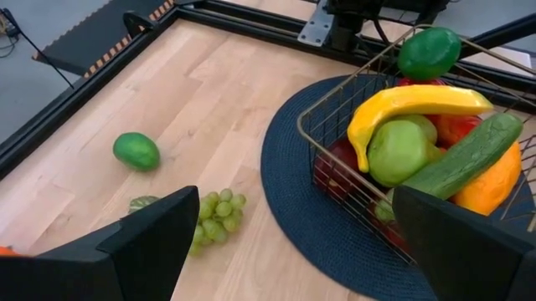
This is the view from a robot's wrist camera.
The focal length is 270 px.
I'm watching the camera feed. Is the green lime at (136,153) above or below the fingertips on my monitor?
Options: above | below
above
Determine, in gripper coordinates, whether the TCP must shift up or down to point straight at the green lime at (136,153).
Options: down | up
down
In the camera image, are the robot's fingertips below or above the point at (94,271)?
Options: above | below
above
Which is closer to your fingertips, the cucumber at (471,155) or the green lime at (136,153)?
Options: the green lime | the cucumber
the cucumber
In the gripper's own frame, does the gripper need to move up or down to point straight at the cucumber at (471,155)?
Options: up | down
down
